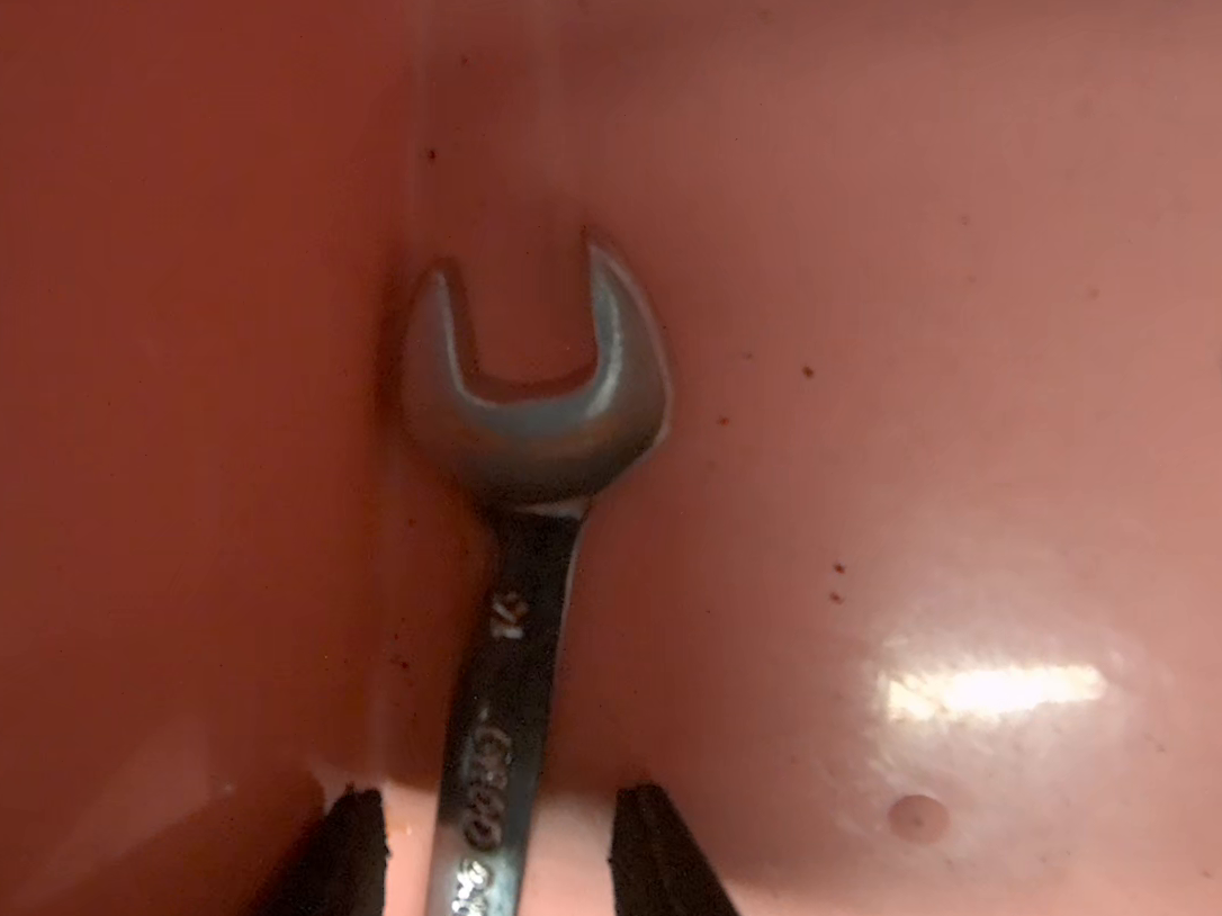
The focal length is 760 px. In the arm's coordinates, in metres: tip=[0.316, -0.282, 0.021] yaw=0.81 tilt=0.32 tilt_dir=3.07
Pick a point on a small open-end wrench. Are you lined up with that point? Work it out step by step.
Small open-end wrench: pixel (526, 405)
Going straight down, the gripper lands at: (501, 824)
Offset right in the picture ≈ 0.003 m
Offset up in the picture ≈ 0.052 m
Picture right, in the arm's axes = (cos(yaw), sin(yaw)) = (cos(0.81), sin(0.81)) = (0.689, 0.724)
Picture up, in the arm's axes = (-sin(yaw), cos(yaw)) = (-0.724, 0.689)
Move = offset right · picture right + offset up · picture up = 0.003 · (0.689, 0.724) + 0.052 · (-0.724, 0.689) = (-0.036, 0.038) m
New position = tip + move = (0.316, -0.282) + (-0.036, 0.038) = (0.280, -0.244) m
Length of the move = √((-0.036)² + 0.038²) = 0.052 m
Lined up (within 0.02 m)? 0.052 ≥ 0.02, so no
